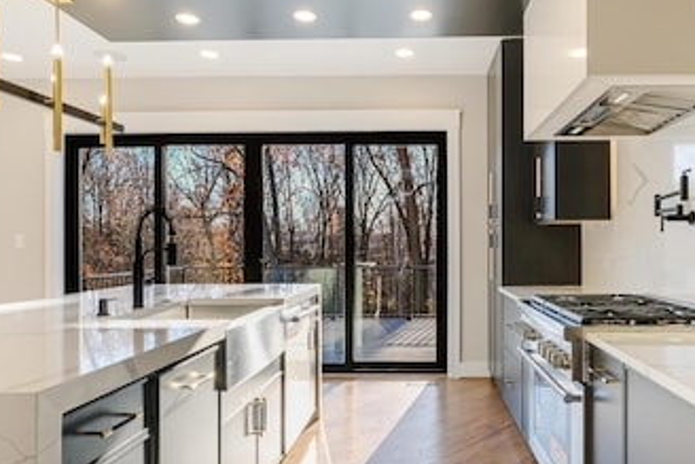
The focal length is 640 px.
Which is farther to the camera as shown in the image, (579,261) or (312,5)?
(579,261)

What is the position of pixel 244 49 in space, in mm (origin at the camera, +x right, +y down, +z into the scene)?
(-756, -1388, 5032)

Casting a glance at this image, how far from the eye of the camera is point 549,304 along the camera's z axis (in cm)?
283

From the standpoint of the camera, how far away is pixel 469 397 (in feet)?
15.6

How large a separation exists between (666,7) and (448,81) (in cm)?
377

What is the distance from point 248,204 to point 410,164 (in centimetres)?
150

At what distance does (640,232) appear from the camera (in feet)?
10.7

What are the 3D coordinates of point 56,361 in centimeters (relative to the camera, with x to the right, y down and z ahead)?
(-65, 29, 152)

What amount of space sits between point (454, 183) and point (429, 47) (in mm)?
1258

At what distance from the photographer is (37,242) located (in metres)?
6.10

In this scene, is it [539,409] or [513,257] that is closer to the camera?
[539,409]

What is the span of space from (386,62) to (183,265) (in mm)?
2606

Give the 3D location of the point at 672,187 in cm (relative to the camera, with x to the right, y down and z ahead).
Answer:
(152, -21, 285)

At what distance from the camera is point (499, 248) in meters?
4.49

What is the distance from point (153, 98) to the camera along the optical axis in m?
6.01

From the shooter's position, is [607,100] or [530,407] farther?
[530,407]

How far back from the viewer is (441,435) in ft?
12.5

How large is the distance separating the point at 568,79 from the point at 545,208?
6.20 feet

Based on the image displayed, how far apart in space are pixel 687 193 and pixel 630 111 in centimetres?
48

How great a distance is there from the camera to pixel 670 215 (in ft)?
9.02

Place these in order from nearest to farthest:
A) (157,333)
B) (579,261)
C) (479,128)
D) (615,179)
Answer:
(157,333), (615,179), (579,261), (479,128)

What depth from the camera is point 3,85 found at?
3271 mm

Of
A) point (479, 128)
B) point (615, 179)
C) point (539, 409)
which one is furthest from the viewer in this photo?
point (479, 128)
